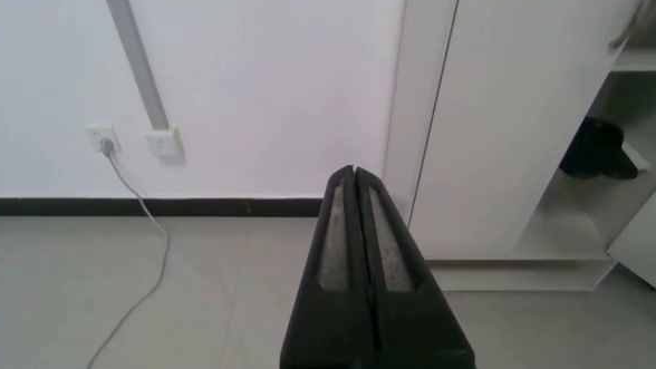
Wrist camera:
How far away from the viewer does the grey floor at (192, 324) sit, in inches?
approx. 33.1 inches
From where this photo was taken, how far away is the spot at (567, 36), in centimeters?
approx. 52.4 centimeters
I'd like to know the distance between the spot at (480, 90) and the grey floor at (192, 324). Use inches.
approx. 30.7 inches
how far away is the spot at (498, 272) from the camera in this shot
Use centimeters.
approx. 95.6 centimeters
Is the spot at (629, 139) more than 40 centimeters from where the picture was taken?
yes
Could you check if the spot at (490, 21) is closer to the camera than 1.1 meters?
yes
